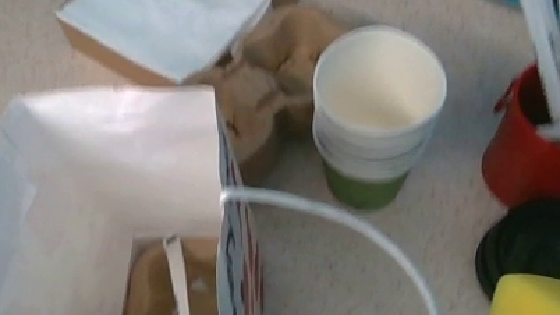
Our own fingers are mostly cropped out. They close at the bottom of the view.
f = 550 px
**Question:** distance from fingertips to the white bag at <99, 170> in meters? Round it. Use a full sentence.
**Answer:** The distance separating the white bag from the fingertips is 0.27 m.

**Question:** Along the direction of approach, how far does the black lid at <548, 237> lie ahead of the tips in meters? Round it. Use a full sentence.
**Answer:** The approach-axis offset between the TCP and the black lid at <548, 237> is 0.26 m.

**Question:** Side of the black lid at <548, 237> with respect to the end effector: left or right? Use a full sentence.
**Answer:** To bring the tool in line with the black lid at <548, 237>, nudge it right.

